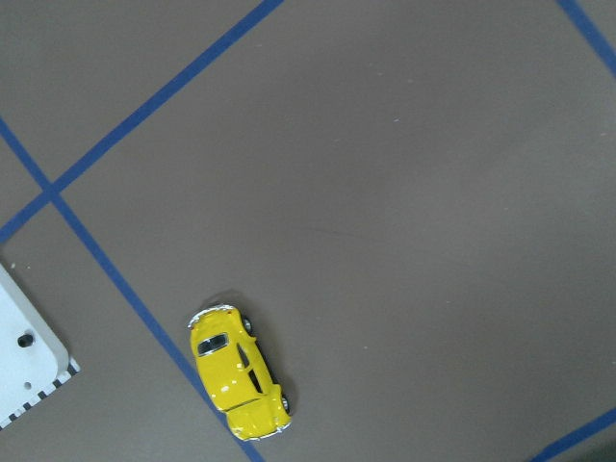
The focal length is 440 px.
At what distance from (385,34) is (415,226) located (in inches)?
5.60

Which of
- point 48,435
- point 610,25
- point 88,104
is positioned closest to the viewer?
point 610,25

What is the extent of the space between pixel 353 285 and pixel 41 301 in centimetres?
27.0

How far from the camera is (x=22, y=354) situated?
1.236 ft

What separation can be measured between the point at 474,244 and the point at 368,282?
8.4cm

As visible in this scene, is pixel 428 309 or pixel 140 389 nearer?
pixel 428 309

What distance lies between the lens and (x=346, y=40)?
0.326 metres

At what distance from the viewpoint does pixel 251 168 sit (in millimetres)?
347

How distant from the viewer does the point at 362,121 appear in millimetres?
331

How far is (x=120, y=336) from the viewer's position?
14.86 inches

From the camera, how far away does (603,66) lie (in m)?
0.304

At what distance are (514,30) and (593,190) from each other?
0.125 metres

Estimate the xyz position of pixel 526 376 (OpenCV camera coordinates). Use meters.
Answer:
(0.165, 0.111, 0.334)

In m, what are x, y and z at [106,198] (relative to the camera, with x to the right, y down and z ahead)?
(-0.167, -0.025, 0.367)

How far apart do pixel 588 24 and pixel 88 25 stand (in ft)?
1.222

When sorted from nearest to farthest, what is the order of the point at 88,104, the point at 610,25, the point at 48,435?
the point at 610,25 < the point at 88,104 < the point at 48,435

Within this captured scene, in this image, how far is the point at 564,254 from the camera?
32.0cm

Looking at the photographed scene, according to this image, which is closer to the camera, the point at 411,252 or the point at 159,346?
the point at 411,252

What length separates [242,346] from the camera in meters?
0.335

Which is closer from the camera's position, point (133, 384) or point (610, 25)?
point (610, 25)

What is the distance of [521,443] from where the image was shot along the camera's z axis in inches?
13.39

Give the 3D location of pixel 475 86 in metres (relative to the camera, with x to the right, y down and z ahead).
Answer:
(0.120, -0.102, 0.317)

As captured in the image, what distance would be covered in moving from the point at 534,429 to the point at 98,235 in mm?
380
